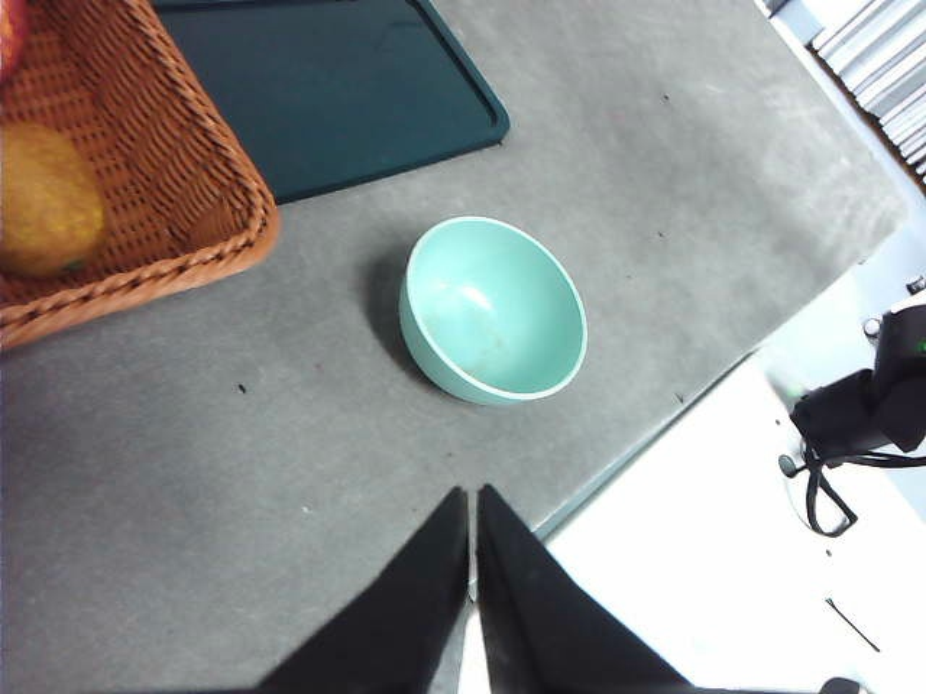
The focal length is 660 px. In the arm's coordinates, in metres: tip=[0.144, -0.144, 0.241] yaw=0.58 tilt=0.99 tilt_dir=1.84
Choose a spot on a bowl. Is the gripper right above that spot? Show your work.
Bowl: at (489, 307)
Spot straight below the gripper: (265, 660)
Offset right in the picture ≈ 0.106 m
Offset up in the picture ≈ 0.213 m
Picture right, in the arm's axes = (cos(yaw), sin(yaw)) = (cos(0.58), sin(0.58)) = (0.836, 0.548)
Picture up, in the arm's axes = (-sin(yaw), cos(yaw)) = (-0.548, 0.836)
Move = offset right × picture right + offset up × picture up = 0.106 × (0.836, 0.548) + 0.213 × (-0.548, 0.836) = (-0.028, 0.236) m
Goal = tip + move = (0.144, -0.144) + (-0.028, 0.236) = (0.116, 0.092) m
Distance to move = √((-0.028)² + 0.236²) = 0.238 m
Lined up (within 0.02 m)? 0.238 ≥ 0.02, so no
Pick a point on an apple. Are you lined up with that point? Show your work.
Apple: at (15, 42)
Spot straight below the gripper: (265, 660)
Offset right in the picture ≈ -0.169 m
Offset up in the picture ≈ 0.247 m
Picture right, in the arm's axes = (cos(yaw), sin(yaw)) = (cos(0.58), sin(0.58)) = (0.836, 0.548)
Picture up, in the arm's axes = (-sin(yaw), cos(yaw)) = (-0.548, 0.836)
Move = offset right × picture right + offset up × picture up = -0.169 × (0.836, 0.548) + 0.247 × (-0.548, 0.836) = (-0.277, 0.114) m
Goal = tip + move = (0.144, -0.144) + (-0.277, 0.114) = (-0.133, -0.030) m
Distance to move = √((-0.277)² + 0.114²) = 0.300 m
Lined up (within 0.02 m)? 0.300 ≥ 0.02, so no
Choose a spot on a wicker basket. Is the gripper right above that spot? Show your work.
Wicker basket: at (104, 78)
Spot straight below the gripper: (265, 660)
Offset right in the picture ≈ -0.138 m
Offset up in the picture ≈ 0.275 m
Picture right, in the arm's axes = (cos(yaw), sin(yaw)) = (cos(0.58), sin(0.58)) = (0.836, 0.548)
Picture up, in the arm's axes = (-sin(yaw), cos(yaw)) = (-0.548, 0.836)
Move = offset right × picture right + offset up × picture up = -0.138 × (0.836, 0.548) + 0.275 × (-0.548, 0.836) = (-0.266, 0.154) m
Goal = tip + move = (0.144, -0.144) + (-0.266, 0.154) = (-0.122, 0.010) m
Distance to move = √((-0.266)² + 0.154²) = 0.307 m
Lined up (within 0.02 m)? 0.307 ≥ 0.02, so no
